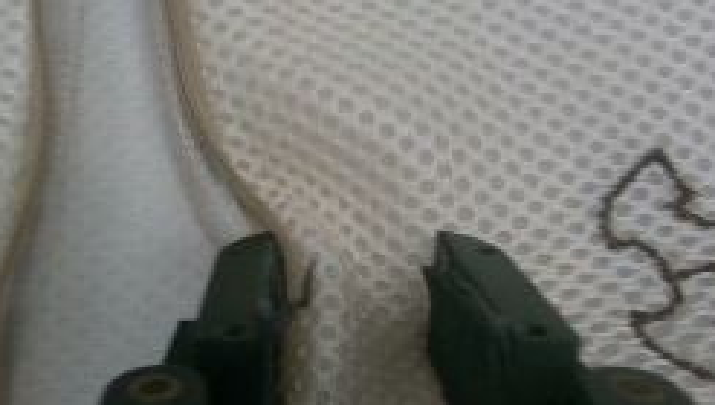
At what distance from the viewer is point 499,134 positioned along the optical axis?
126 mm

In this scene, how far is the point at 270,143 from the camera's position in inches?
3.92

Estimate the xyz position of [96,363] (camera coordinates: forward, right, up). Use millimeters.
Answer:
(90, -39, -24)

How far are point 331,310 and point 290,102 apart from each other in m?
0.03

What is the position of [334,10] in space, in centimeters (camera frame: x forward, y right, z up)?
(11.2, -0.4, 3.3)

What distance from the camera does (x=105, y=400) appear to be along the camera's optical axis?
63 mm

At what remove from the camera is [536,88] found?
129 millimetres

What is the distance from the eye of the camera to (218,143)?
9.9 centimetres

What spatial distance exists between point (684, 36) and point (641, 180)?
1.19 inches

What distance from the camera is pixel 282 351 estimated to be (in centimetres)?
8.7

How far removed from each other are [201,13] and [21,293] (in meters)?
0.06

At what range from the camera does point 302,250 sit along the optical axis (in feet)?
0.31

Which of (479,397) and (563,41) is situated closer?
(479,397)

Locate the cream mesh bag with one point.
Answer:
(502,79)

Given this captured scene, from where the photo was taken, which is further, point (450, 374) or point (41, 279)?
point (41, 279)

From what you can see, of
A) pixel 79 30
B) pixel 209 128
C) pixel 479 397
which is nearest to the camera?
pixel 479 397

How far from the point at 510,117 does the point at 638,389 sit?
0.07 meters

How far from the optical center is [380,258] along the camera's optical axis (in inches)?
3.85
